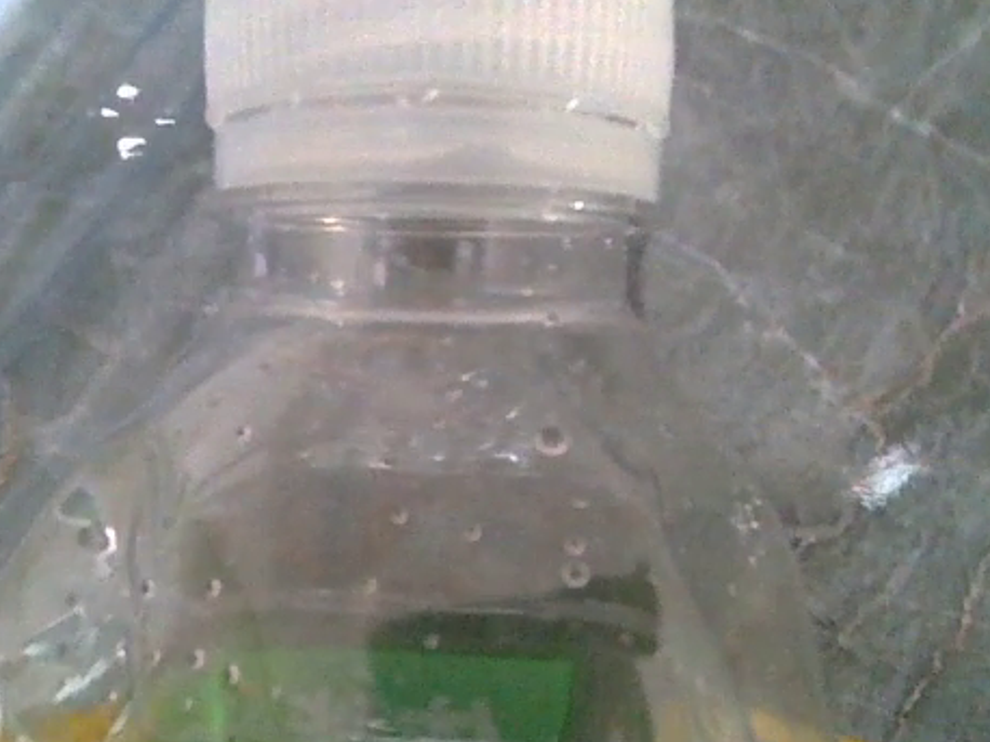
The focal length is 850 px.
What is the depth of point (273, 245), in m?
0.090
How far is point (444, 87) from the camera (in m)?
0.074
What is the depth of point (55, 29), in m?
0.096
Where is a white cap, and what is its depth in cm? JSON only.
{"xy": [418, 44], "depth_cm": 7.3}
